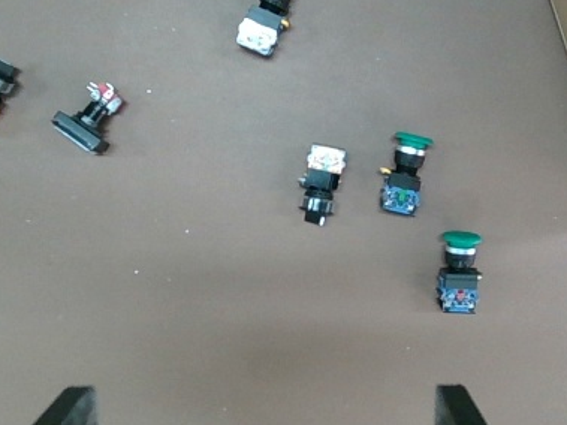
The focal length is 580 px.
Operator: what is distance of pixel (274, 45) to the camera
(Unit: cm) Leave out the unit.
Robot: 55.4
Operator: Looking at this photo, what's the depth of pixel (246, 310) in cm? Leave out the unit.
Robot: 60.2
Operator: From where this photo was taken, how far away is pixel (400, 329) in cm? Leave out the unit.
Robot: 59.8
